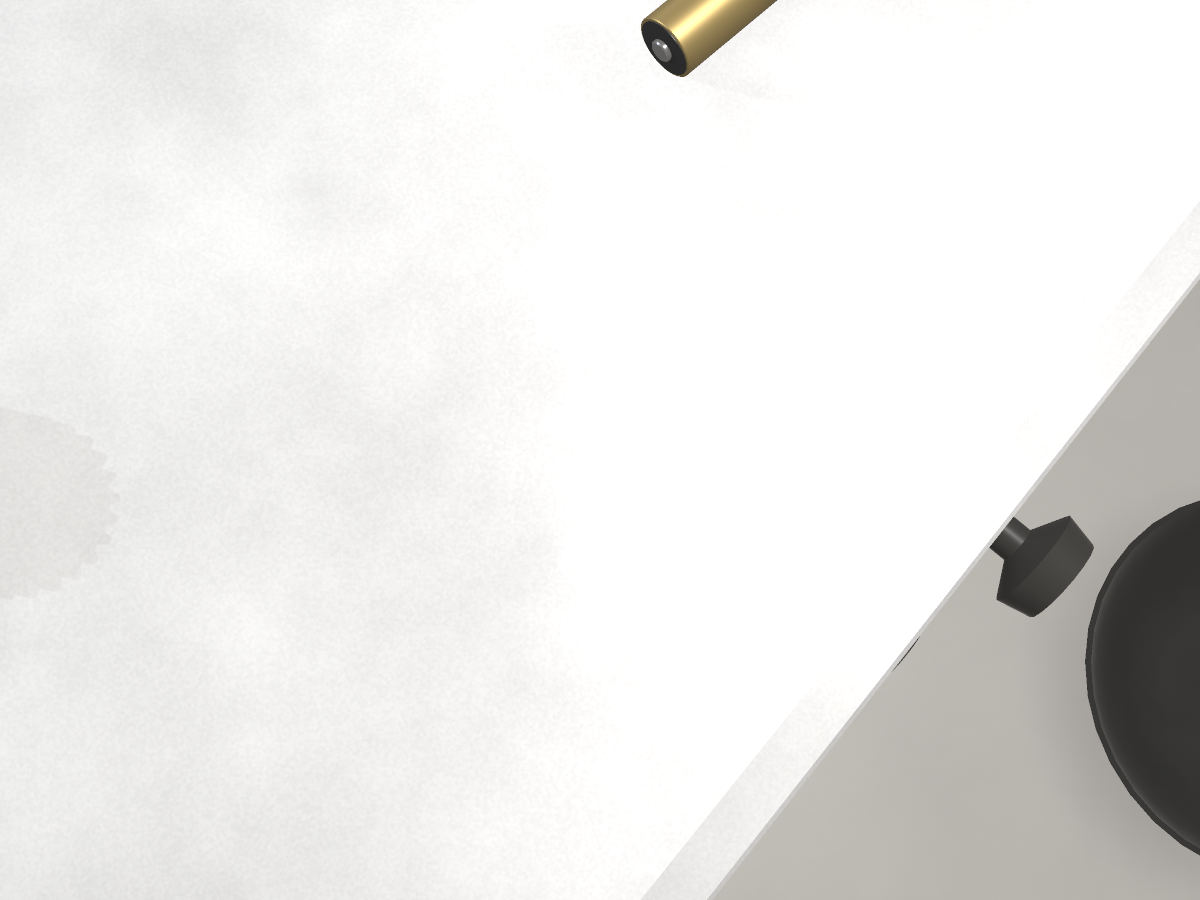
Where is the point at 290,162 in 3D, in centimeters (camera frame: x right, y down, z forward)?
(-6.2, -5.8, 30.2)

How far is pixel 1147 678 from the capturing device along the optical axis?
0.769 metres

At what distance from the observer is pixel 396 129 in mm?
305

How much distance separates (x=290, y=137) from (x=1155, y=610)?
0.605m

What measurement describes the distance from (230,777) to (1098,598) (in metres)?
0.556

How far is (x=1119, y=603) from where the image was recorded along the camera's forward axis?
0.759 m

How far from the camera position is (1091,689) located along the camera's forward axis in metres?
0.720

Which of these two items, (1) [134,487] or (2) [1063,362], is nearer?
(1) [134,487]

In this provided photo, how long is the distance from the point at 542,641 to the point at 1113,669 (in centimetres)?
55.4

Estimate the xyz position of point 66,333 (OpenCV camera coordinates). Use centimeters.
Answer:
(-10.3, -2.2, 28.9)

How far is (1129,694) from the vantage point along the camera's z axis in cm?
76.3

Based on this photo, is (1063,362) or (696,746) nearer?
(696,746)

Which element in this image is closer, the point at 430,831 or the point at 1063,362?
the point at 430,831

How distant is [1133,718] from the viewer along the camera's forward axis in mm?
759

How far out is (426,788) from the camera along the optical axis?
0.272 metres

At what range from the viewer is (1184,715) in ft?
2.513

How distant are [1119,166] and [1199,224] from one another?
28 mm

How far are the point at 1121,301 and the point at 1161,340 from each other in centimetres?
53.8

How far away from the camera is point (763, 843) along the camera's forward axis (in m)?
0.738

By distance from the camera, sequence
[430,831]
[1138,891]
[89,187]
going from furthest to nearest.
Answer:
1. [1138,891]
2. [89,187]
3. [430,831]

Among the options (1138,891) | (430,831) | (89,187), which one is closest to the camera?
(430,831)

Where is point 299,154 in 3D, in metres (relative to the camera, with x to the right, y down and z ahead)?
(-0.061, -0.060, 0.303)

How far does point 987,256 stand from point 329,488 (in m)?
0.141
